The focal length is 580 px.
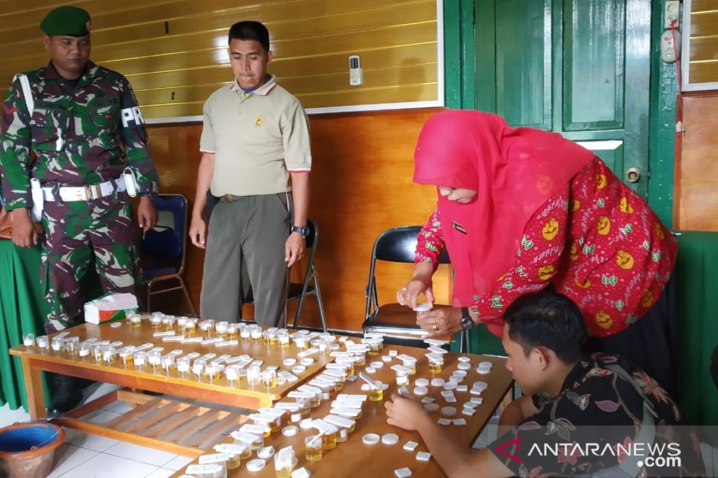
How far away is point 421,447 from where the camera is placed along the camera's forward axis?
132cm

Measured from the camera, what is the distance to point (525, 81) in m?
3.29

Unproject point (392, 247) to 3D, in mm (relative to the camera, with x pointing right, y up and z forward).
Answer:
(184, -48, 3232)

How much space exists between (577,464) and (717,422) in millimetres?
1559

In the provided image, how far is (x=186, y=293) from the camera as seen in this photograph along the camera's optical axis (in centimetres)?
408

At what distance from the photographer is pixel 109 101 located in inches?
119

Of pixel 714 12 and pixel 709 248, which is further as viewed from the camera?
pixel 714 12

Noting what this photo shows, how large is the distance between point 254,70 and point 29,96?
3.72 ft

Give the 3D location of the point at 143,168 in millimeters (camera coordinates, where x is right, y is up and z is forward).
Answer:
(-1146, 377, 3105)

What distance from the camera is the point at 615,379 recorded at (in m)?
1.30

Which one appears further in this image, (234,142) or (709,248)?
(234,142)

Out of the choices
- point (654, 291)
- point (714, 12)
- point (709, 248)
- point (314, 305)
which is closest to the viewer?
point (654, 291)

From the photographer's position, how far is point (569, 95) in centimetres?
320

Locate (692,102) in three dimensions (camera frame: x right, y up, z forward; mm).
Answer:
(1689, 692, 2959)

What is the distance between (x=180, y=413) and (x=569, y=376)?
1862 mm

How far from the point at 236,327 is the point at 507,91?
2.09 metres

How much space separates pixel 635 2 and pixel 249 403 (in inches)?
108

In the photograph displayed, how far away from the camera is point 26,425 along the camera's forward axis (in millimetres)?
2205

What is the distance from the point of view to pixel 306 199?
2881 millimetres

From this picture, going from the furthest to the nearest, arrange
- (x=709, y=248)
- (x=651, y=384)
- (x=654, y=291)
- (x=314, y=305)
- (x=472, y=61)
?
(x=314, y=305) → (x=472, y=61) → (x=709, y=248) → (x=654, y=291) → (x=651, y=384)

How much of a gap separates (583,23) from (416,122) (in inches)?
41.4

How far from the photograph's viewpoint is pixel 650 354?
6.23 feet
